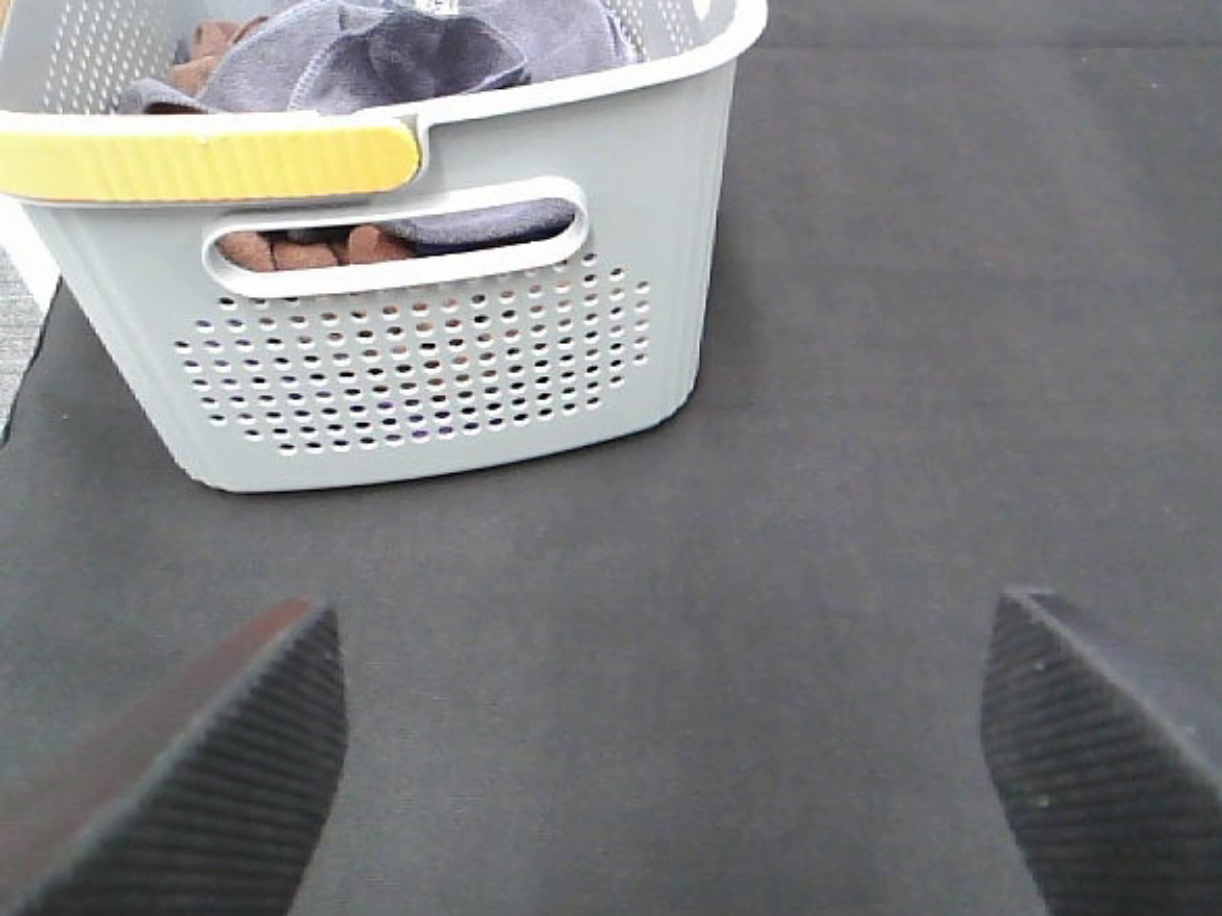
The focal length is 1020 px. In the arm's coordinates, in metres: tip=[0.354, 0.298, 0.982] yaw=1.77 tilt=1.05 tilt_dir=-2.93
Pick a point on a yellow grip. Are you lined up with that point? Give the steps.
Yellow grip: pixel (198, 159)
Spot straight below the gripper: below the picture
Gap right in the picture ≈ -0.128 m
Gap up in the picture ≈ 0.183 m
Picture right, in the arm's axes = (cos(yaw), sin(yaw)) = (cos(1.77), sin(1.77)) = (-0.198, 0.980)
Picture up, in the arm's axes = (-sin(yaw), cos(yaw)) = (-0.980, -0.198)
Move = gap right × picture right + gap up × picture up = -0.128 × (-0.198, 0.980) + 0.183 × (-0.980, -0.198) = (-0.154, -0.162) m
Goal = tip + move = (0.354, 0.298) + (-0.154, -0.162) = (0.200, 0.136) m
Distance to move = √((-0.154)² + (-0.162)²) = 0.224 m
Lined up (within 0.02 m)? 0.224 ≥ 0.02, so no
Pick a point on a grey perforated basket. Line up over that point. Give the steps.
Grey perforated basket: pixel (446, 359)
Spot straight below the gripper: below the picture
Gap right in the picture ≈ -0.079 m
Gap up in the picture ≈ 0.201 m
Picture right, in the arm's axes = (cos(yaw), sin(yaw)) = (cos(1.77), sin(1.77)) = (-0.198, 0.980)
Picture up, in the arm's axes = (-sin(yaw), cos(yaw)) = (-0.980, -0.198)
Move = gap right × picture right + gap up × picture up = -0.079 × (-0.198, 0.980) + 0.201 × (-0.980, -0.198) = (-0.181, -0.117) m
Goal = tip + move = (0.354, 0.298) + (-0.181, -0.117) = (0.173, 0.181) m
Distance to move = √((-0.181)² + (-0.117)²) = 0.216 m
Lined up to begin with (within 0.02 m)? 0.216 ≥ 0.02, so no
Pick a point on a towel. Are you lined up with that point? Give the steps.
Towel: pixel (396, 46)
Spot straight below the gripper: below the picture
Gap right in the picture ≈ -0.122 m
Gap up in the picture ≈ 0.377 m
Picture right, in the arm's axes = (cos(yaw), sin(yaw)) = (cos(1.77), sin(1.77)) = (-0.198, 0.980)
Picture up, in the arm's axes = (-sin(yaw), cos(yaw)) = (-0.980, -0.198)
Move = gap right × picture right + gap up × picture up = -0.122 × (-0.198, 0.980) + 0.377 × (-0.980, -0.198) = (-0.345, -0.194) m
Goal = tip + move = (0.354, 0.298) + (-0.345, -0.194) = (0.009, 0.104) m
Distance to move = √((-0.345)² + (-0.194)²) = 0.396 m
Lined up (within 0.02 m)? 0.396 ≥ 0.02, so no
